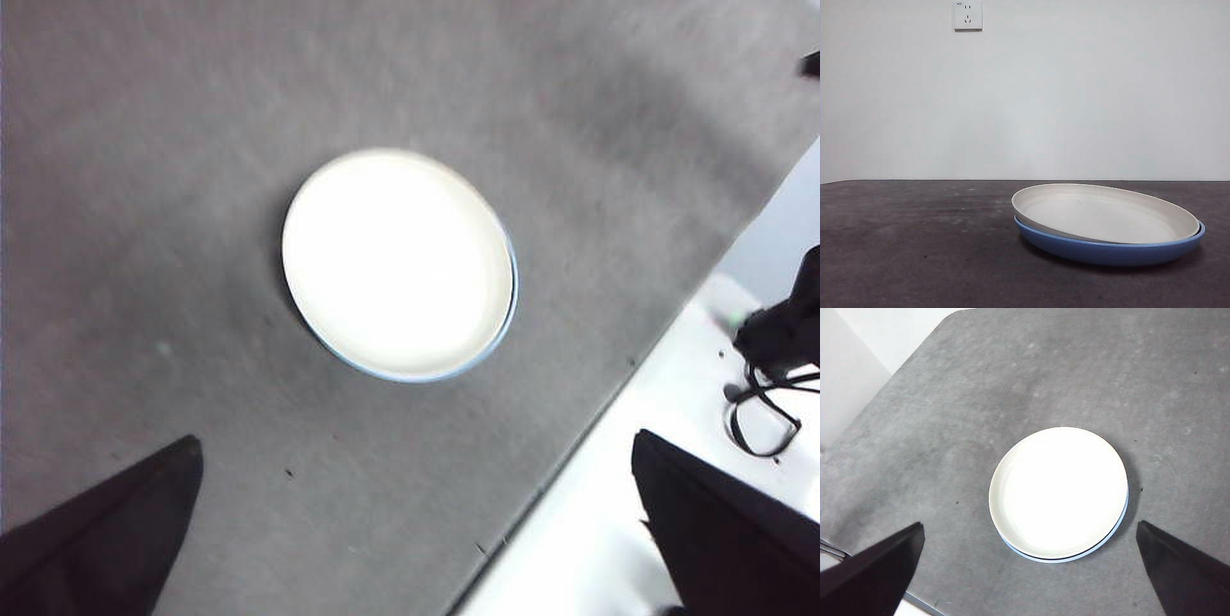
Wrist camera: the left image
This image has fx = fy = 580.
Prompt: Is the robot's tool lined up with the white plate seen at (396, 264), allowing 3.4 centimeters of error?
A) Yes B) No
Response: B

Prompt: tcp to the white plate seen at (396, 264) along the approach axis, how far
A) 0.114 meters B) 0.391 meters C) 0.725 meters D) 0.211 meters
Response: B

